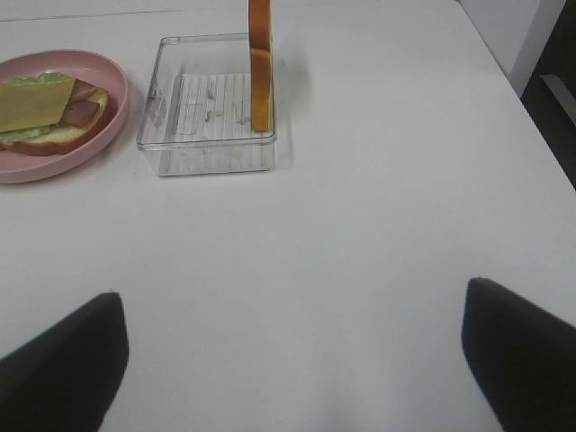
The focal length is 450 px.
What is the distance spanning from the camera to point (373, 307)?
1.169 ft

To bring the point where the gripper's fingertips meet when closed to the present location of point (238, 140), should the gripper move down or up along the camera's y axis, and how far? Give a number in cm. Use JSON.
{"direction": "up", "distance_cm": 8.7}

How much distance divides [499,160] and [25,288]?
17.82 inches

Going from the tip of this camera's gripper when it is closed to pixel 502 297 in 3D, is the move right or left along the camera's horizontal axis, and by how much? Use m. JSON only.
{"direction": "right", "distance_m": 0.049}

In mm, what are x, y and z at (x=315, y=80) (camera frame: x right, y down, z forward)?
(34, -147, 553)

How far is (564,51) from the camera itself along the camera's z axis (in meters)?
1.829

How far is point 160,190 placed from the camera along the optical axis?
0.444m

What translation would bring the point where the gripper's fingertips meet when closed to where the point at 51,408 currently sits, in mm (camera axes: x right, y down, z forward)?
(-44, 7, -36)

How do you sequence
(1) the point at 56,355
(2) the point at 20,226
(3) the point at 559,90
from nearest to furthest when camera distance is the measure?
(1) the point at 56,355, (2) the point at 20,226, (3) the point at 559,90

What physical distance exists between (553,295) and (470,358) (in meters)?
0.292

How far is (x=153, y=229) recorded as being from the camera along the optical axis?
414 millimetres

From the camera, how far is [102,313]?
10.5 centimetres

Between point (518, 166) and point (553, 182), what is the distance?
0.034 meters

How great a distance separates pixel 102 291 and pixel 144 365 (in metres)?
0.078

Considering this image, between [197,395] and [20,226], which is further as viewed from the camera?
[20,226]

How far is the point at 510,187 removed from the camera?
433 mm

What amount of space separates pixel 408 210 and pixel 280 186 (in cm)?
12.4

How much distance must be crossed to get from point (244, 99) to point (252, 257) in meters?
0.222

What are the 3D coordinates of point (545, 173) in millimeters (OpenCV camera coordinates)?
(252, -26, 444)

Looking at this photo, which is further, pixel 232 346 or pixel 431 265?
pixel 431 265

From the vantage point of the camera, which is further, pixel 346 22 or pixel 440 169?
pixel 346 22

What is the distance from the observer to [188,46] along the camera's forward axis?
545 mm

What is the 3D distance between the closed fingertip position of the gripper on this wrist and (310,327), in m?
0.237

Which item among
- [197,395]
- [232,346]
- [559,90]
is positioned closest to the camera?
[197,395]

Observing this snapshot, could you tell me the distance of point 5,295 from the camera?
374 millimetres

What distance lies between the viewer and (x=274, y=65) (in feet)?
1.889

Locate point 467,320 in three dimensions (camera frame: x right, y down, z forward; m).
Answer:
(0.047, 0.031, 0.119)
